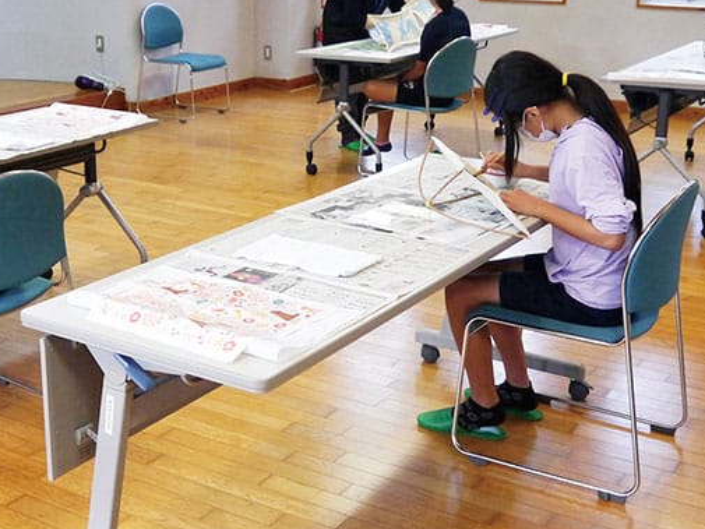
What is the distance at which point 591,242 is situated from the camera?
8.36ft

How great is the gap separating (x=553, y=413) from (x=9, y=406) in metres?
1.67

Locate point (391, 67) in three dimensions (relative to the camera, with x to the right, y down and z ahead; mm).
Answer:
(224, -1146, 6144)

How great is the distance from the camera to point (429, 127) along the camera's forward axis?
21.2 feet

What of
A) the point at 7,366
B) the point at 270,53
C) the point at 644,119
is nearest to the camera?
the point at 7,366

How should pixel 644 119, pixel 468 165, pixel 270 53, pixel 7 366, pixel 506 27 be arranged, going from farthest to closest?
1. pixel 270 53
2. pixel 506 27
3. pixel 644 119
4. pixel 7 366
5. pixel 468 165

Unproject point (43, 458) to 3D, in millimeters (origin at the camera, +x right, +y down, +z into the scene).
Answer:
(-867, 547, 2897)

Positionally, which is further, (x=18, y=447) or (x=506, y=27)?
(x=506, y=27)

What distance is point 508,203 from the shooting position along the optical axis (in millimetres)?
2581

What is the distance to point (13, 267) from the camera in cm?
269

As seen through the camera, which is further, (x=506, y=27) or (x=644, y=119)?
(x=506, y=27)

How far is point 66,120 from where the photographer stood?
383 cm

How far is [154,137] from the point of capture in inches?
275

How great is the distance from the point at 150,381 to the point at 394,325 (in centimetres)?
193

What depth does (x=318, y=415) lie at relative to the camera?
126 inches

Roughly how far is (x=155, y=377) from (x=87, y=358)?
0.15 metres

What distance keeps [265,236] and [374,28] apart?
12.5ft

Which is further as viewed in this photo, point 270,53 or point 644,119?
point 270,53

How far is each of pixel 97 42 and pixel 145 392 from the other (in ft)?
19.0

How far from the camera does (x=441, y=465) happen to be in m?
2.94

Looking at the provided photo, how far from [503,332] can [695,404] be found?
714 millimetres

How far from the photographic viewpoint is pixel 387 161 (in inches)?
254

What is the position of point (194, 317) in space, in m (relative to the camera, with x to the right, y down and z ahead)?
(-0.30, 0.10, 1.99)
